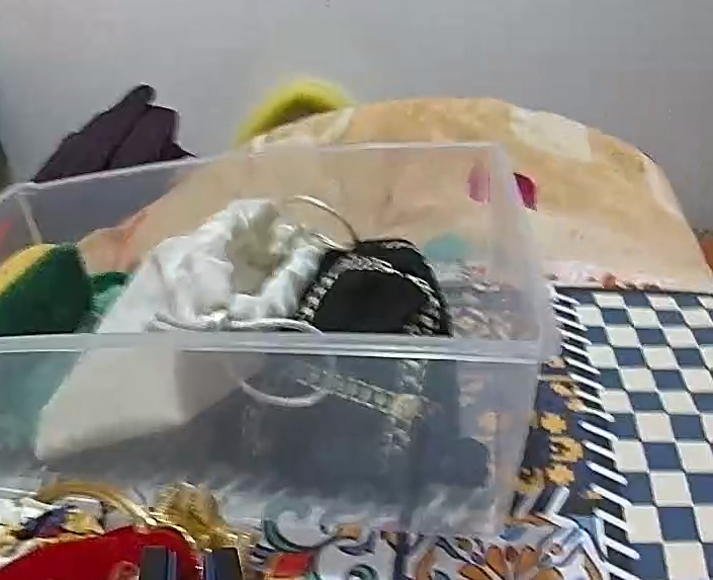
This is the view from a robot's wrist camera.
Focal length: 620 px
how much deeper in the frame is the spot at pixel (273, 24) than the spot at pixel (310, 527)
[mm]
1319 mm
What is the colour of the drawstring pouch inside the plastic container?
White
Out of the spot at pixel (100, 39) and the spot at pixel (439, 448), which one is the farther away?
The spot at pixel (100, 39)
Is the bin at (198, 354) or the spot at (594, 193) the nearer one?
The bin
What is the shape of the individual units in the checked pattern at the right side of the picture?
Roughly square
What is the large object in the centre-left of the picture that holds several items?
It is a clear plastic container.
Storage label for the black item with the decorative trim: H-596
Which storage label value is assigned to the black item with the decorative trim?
The assigned storage label value is H-596.
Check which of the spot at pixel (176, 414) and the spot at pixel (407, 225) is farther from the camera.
The spot at pixel (407, 225)
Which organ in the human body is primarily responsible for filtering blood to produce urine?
The kidney is primarily responsible for filtering blood to produce urine.
